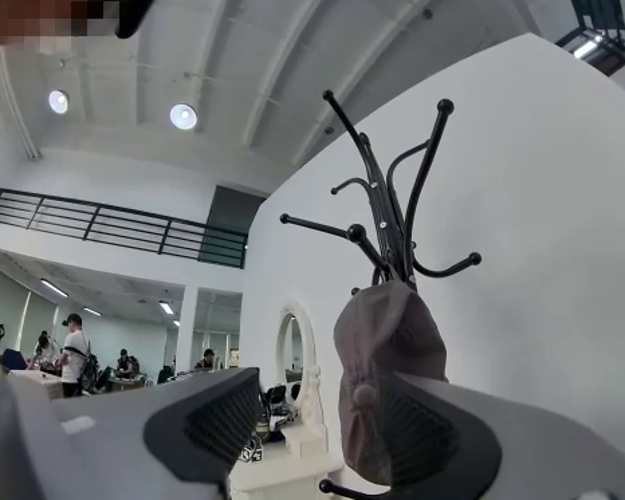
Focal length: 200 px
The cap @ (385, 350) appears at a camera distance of 0.14 m.
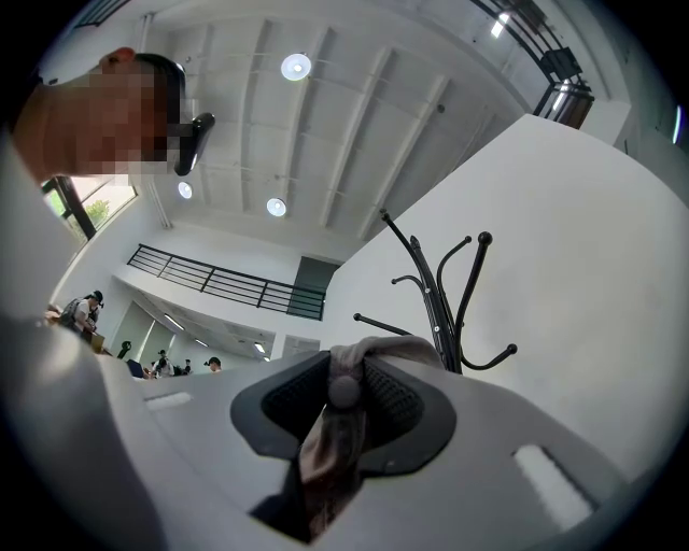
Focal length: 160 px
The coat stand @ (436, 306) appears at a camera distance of 0.33 m.
